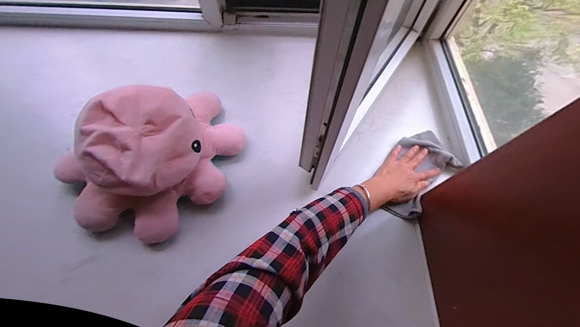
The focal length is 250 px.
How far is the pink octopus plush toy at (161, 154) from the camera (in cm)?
46.9
